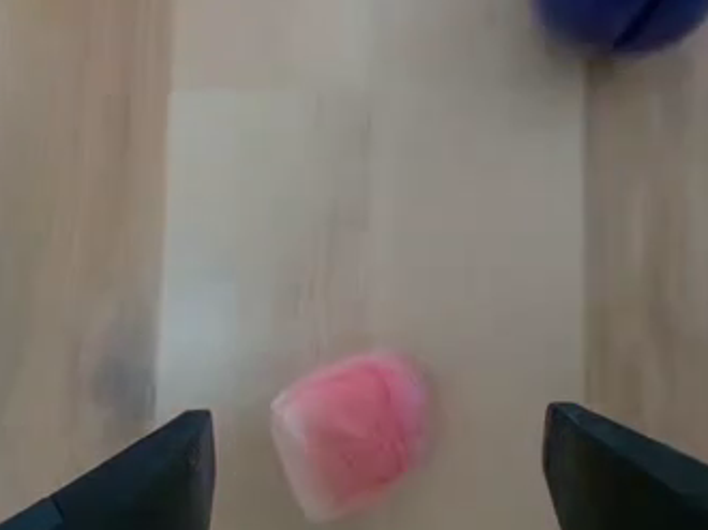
Quick check: width of the small pink toy at 350,415 in cm?
Answer:
3 centimetres
So how far away from us is the small pink toy at 350,415 in this picture in cm?
Answer:
13 centimetres
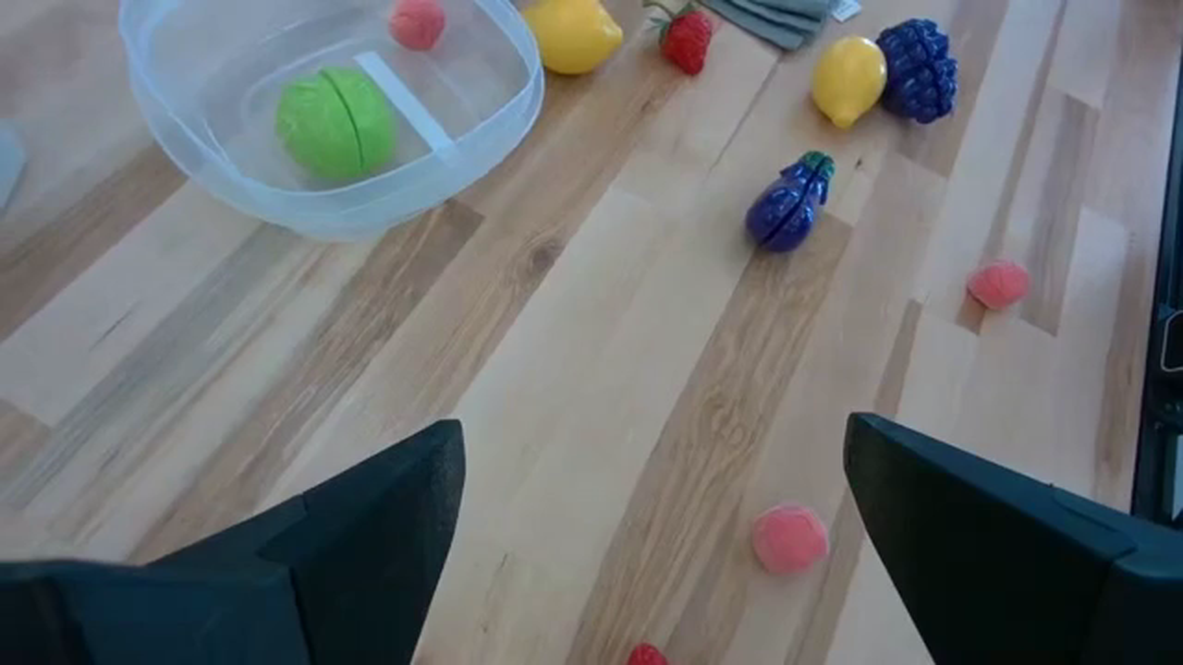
Quick check: width of the purple toy eggplant at 782,213 in cm?
Answer:
3 centimetres
So how far away from us is the small pink toy at 790,542 in this picture in cm?
Answer:
26 centimetres
